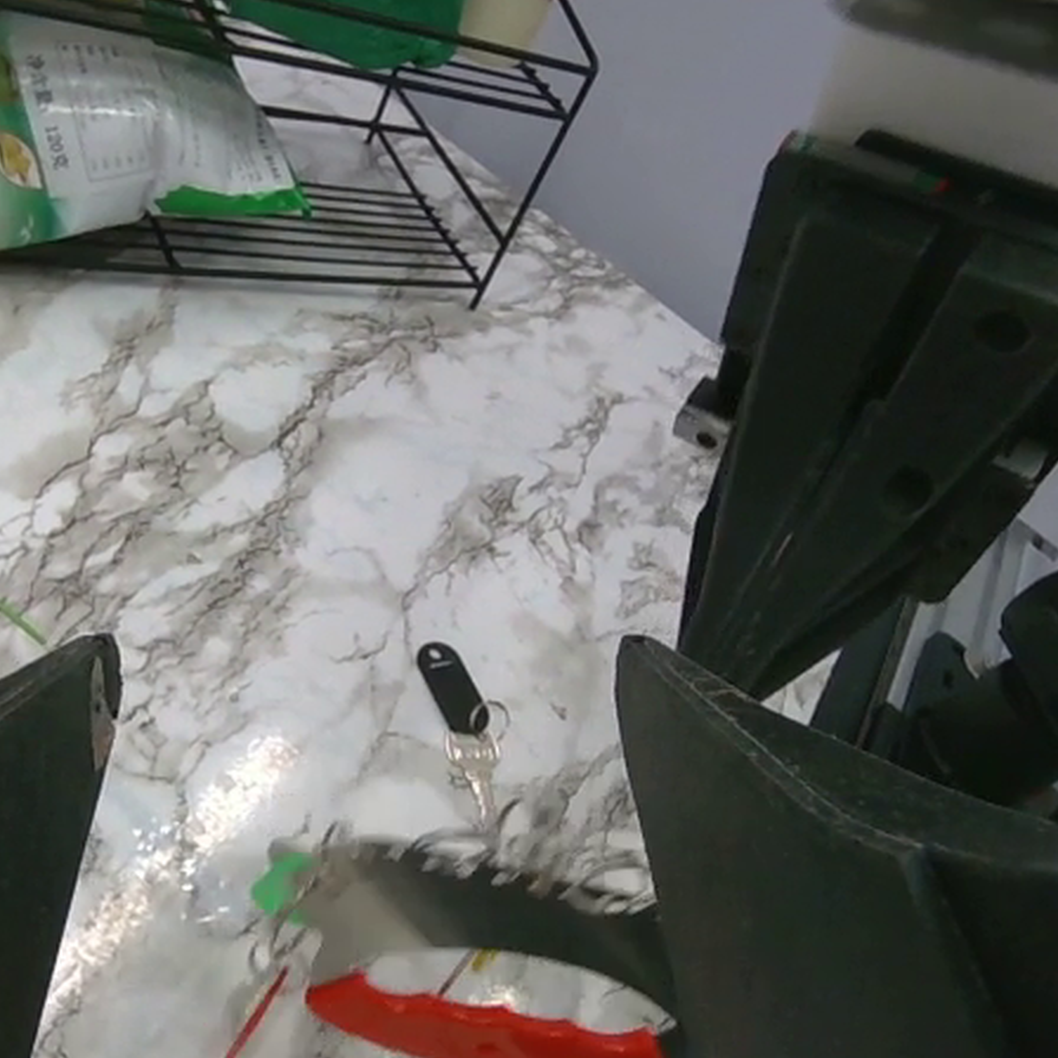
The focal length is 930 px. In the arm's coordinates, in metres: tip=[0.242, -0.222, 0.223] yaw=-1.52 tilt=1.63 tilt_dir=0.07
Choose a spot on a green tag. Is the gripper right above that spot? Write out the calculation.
Green tag: pixel (272, 891)
Spot straight below the gripper: (151, 1023)
Gap right in the image ≈ 0.032 m
Gap up in the image ≈ 0.043 m
Image right, in the arm's axes = (cos(yaw), sin(yaw)) = (cos(-1.52), sin(-1.52)) = (0.051, -0.999)
Image up, in the arm's axes = (-sin(yaw), cos(yaw)) = (0.999, 0.051)
Move = gap right * image right + gap up * image up = 0.032 * (0.051, -0.999) + 0.043 * (0.999, 0.051) = (0.045, -0.030) m
Goal = tip + move = (0.242, -0.222) + (0.045, -0.030) = (0.287, -0.252) m
Distance to move = sqrt(0.045^2 + (-0.030)^2) = 0.054 m
Lined up (within 0.02 m)? 0.054 >= 0.02, so no
